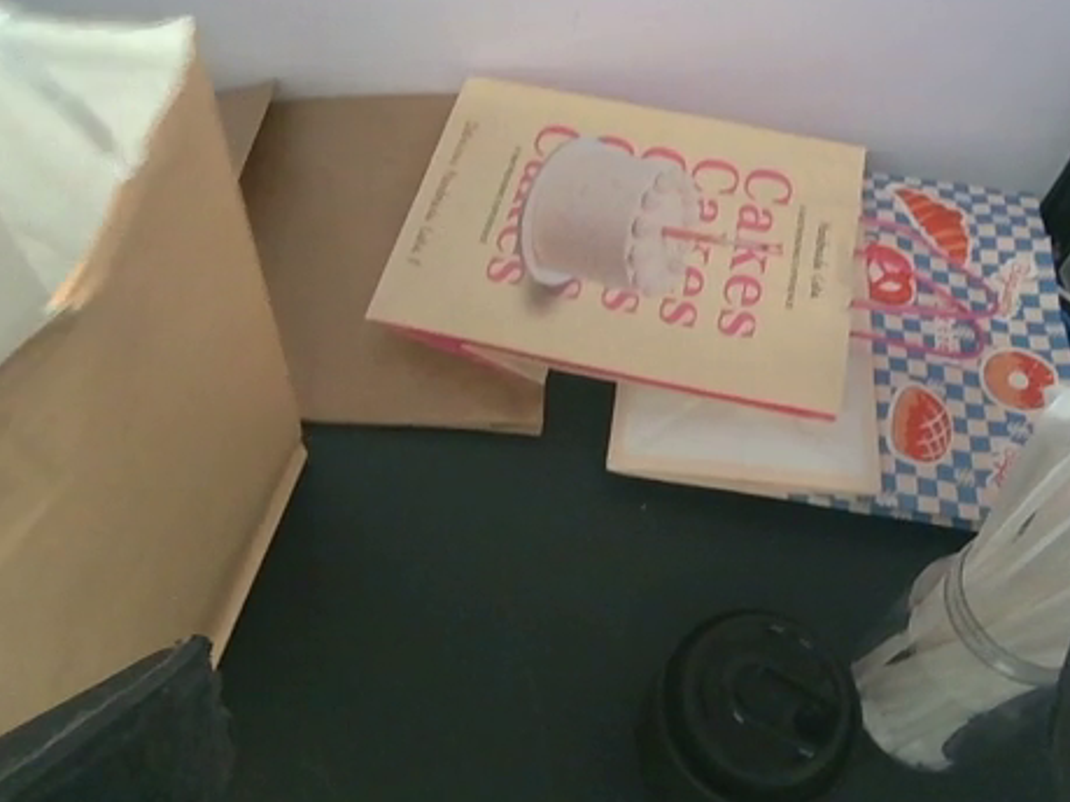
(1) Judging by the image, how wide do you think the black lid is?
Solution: 8.0 centimeters
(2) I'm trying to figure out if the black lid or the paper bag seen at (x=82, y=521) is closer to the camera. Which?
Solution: the paper bag
